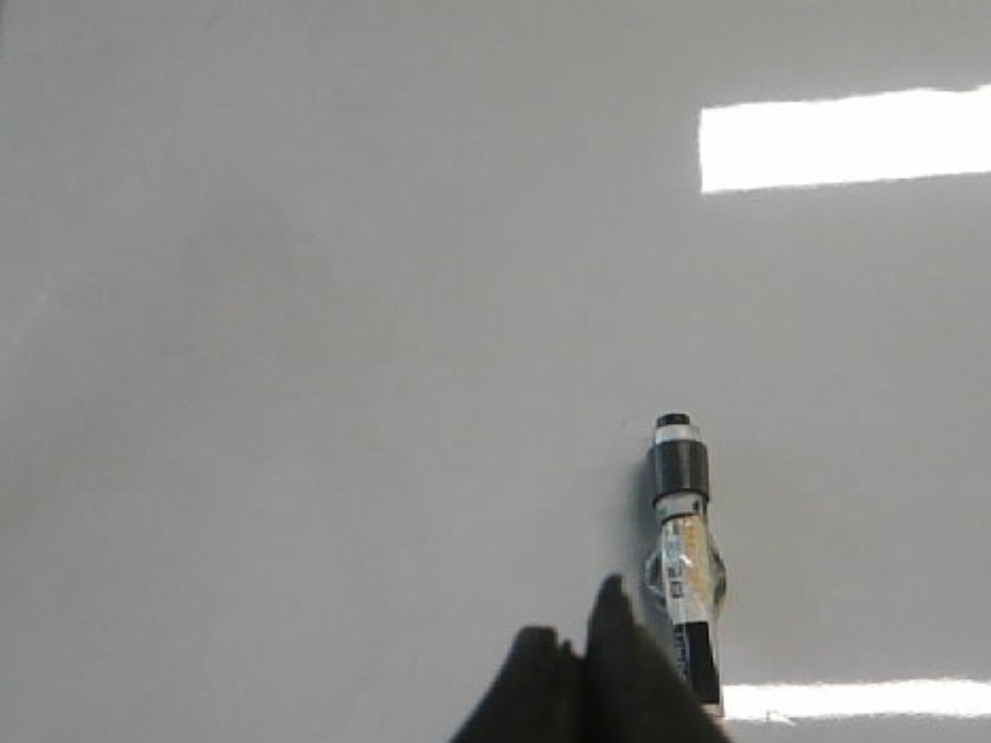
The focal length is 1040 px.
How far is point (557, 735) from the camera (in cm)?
9.6
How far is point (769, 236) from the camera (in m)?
0.44
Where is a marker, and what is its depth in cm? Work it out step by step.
Pixel: (684, 572)
Edge pixels: (646, 565), (722, 565)
Span in pixels = 722 − 646 = 76 px
True span ≈ 2.9 cm
Distance from the camera = focal length × true span ÷ span in pixels = 1040 × 2.9 ÷ 76 = 39.7 cm
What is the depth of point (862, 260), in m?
0.43
